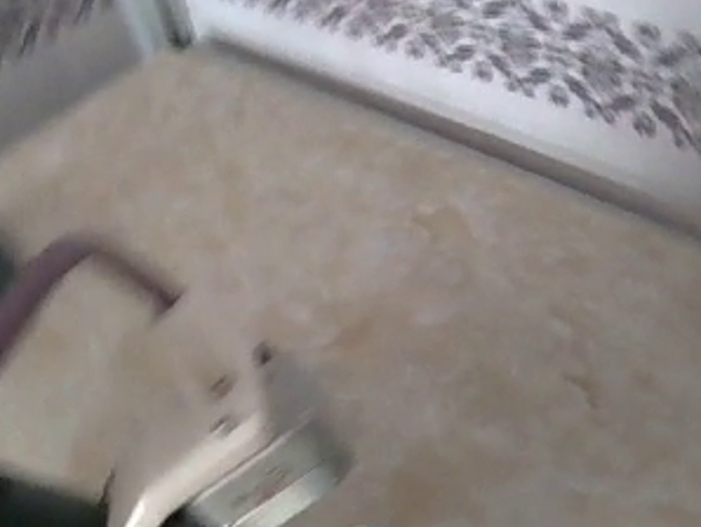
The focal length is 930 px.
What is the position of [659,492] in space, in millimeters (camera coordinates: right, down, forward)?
(138, 102, 406)

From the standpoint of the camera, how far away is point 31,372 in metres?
0.55

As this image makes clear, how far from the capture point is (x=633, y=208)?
554 mm

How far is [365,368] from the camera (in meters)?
0.50

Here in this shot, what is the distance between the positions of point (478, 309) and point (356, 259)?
0.09m

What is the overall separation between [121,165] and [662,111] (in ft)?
1.27

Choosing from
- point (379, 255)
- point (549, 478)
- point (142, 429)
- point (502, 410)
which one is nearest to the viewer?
point (142, 429)

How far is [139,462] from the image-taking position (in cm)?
26.2

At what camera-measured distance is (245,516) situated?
0.25m

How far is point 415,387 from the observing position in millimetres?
480

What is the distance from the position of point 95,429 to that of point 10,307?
0.31 metres

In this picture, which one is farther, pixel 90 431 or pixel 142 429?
pixel 90 431

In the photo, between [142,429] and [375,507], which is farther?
[375,507]

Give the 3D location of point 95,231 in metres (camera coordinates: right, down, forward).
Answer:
(-0.176, -0.021, 0.641)

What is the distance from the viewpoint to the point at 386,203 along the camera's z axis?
0.60 metres

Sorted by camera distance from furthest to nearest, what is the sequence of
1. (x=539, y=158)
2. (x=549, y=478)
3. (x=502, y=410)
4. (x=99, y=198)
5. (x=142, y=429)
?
(x=99, y=198) → (x=539, y=158) → (x=502, y=410) → (x=549, y=478) → (x=142, y=429)

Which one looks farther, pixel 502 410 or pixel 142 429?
pixel 502 410

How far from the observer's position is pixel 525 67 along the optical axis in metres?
0.58

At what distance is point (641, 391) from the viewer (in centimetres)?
44.8

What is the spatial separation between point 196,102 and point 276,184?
148 mm

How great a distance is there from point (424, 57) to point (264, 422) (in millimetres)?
445

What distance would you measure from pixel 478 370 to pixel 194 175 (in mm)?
285

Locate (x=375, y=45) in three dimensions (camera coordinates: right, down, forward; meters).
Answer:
(0.017, -0.154, 0.673)
